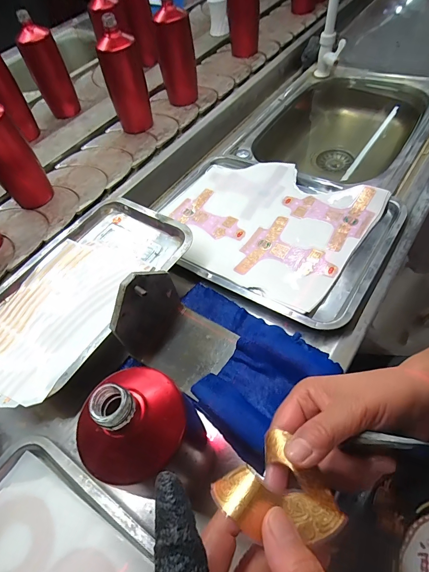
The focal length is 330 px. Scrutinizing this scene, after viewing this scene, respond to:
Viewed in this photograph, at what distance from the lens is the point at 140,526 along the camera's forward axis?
1.038ft

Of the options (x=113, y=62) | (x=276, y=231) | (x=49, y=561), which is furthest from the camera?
(x=113, y=62)

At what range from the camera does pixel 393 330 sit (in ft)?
3.555

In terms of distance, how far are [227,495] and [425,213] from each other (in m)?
0.534

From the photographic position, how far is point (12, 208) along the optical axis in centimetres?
64.6

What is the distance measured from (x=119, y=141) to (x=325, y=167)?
1.568ft

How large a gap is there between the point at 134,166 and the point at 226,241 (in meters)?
0.280

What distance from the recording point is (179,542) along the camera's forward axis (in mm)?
128

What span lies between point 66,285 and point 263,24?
1.095m

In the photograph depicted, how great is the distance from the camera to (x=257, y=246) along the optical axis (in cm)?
53.7

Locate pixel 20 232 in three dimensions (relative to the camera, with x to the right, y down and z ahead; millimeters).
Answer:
(-360, -100, 604)

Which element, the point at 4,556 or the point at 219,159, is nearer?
the point at 4,556

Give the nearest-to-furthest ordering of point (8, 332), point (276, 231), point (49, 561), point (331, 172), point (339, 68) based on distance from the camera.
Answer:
point (49, 561) < point (8, 332) < point (276, 231) < point (331, 172) < point (339, 68)

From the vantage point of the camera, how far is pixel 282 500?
0.173 metres

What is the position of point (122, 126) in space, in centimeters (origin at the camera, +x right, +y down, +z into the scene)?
(-22.1, -38.0, 78.1)

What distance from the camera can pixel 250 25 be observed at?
2.893ft

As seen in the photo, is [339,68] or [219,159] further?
[339,68]

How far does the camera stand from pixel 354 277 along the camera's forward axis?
0.465 meters

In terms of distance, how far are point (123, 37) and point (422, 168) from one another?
0.619 meters

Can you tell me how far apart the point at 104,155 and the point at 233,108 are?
33.0 centimetres

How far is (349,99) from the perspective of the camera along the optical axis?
91.3cm

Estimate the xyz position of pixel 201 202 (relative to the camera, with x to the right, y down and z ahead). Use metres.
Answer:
(-0.024, -0.153, 0.602)

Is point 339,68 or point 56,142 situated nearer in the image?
point 56,142
